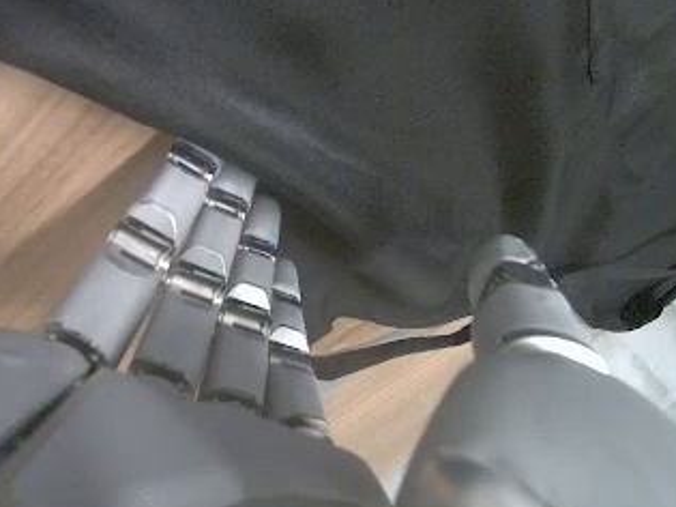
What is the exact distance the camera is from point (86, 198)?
13.1cm

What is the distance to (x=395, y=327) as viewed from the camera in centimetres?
21.3

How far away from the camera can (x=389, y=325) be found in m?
0.209

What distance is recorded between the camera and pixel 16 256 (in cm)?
13.0
